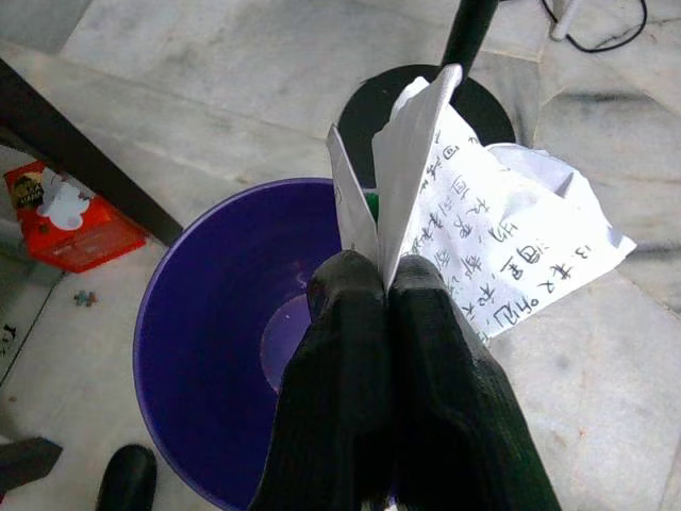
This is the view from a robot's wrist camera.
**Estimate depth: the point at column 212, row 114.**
roughly 28.7 inches

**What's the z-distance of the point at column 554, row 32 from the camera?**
roughly 29.9 inches

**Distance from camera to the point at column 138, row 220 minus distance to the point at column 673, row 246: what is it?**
roughly -4.6 inches

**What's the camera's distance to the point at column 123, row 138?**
roughly 28.4 inches

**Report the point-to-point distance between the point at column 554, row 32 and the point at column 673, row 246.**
roughly 16.4 inches

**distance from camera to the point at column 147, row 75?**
roughly 29.4 inches

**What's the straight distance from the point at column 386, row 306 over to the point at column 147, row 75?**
roughly 32.4 inches

